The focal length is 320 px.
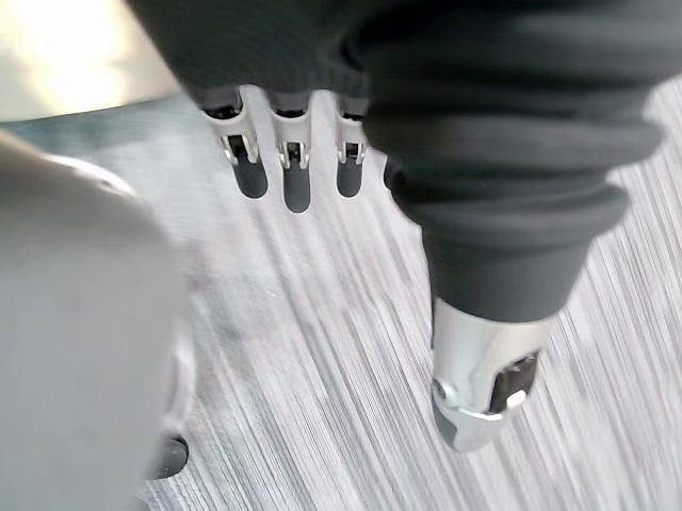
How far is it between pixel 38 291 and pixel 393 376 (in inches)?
23.94

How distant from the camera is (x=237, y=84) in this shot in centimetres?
8.3

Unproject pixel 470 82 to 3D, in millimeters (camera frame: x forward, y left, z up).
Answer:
(52, -19, 29)

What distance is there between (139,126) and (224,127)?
1.740 feet

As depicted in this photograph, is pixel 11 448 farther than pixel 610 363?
No

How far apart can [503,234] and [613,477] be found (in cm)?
125.2

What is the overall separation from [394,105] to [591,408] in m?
1.136

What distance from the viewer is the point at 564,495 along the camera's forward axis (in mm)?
814

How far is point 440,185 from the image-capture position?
6.3cm

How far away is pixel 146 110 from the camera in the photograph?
0.531 m

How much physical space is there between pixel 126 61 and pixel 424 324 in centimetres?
64.7

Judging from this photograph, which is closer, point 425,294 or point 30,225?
point 30,225

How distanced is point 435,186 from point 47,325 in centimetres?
18.4

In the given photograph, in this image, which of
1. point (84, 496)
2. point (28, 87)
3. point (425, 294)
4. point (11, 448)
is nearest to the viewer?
point (11, 448)

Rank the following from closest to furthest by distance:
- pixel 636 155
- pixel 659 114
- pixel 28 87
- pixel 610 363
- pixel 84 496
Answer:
pixel 636 155 < pixel 84 496 < pixel 28 87 < pixel 610 363 < pixel 659 114

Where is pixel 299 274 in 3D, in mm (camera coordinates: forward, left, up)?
(610, 94, -19)

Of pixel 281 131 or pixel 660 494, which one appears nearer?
pixel 281 131

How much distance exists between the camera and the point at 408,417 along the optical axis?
2.188 ft

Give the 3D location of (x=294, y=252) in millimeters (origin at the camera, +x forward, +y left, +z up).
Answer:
(610, 104, 21)

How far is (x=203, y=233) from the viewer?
551 millimetres

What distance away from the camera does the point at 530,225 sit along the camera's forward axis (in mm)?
61

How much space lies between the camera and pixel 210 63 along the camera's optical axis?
74 millimetres

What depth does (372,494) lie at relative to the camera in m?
0.621
